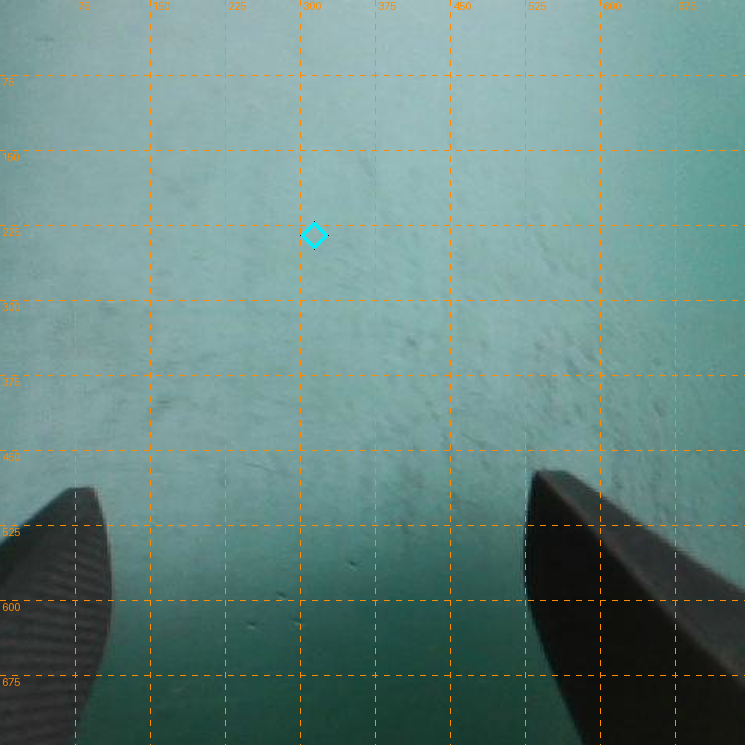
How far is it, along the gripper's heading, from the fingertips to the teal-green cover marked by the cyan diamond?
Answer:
roughly 22.2cm
